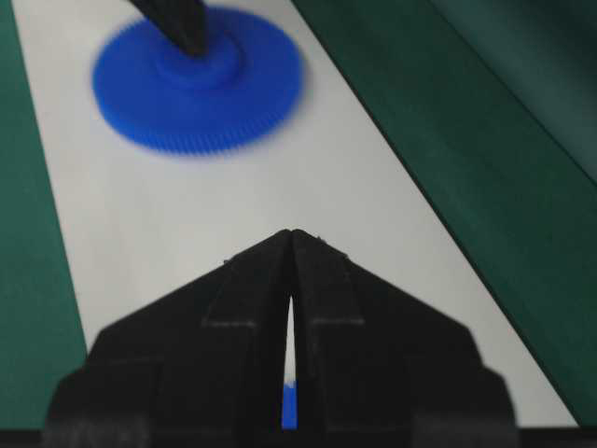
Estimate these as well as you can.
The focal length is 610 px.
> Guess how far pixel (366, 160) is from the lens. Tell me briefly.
I'd say 401 millimetres.
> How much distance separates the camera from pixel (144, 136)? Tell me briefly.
Close to 405 millimetres.
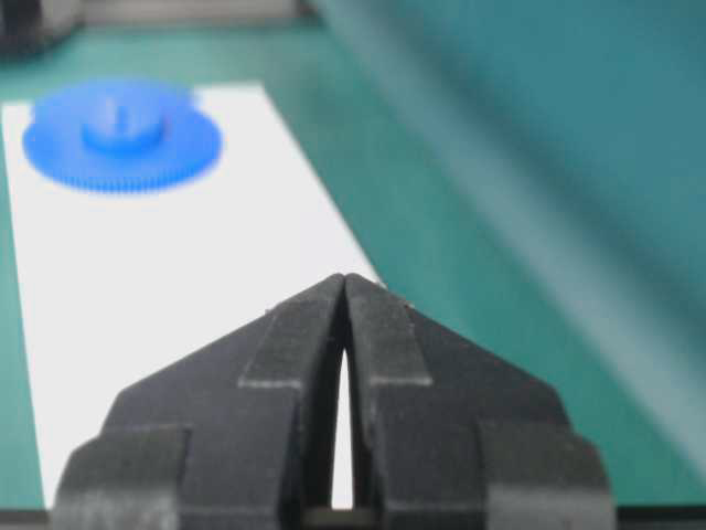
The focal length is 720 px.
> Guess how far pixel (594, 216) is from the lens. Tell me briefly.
I'd say 498 millimetres.
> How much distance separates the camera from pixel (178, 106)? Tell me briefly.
Close to 598 millimetres.
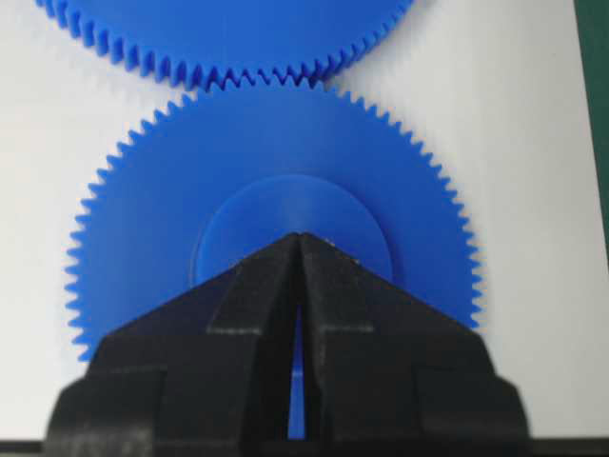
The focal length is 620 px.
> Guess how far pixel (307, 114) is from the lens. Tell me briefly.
I'd say 180 millimetres.
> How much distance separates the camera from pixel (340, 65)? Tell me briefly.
Close to 189 millimetres.
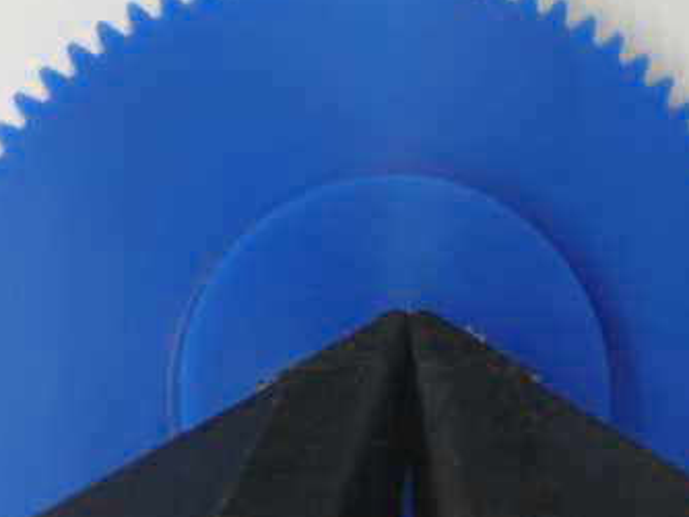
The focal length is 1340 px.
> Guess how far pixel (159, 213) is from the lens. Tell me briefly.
I'd say 177 millimetres.
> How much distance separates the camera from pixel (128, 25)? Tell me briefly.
Close to 181 millimetres.
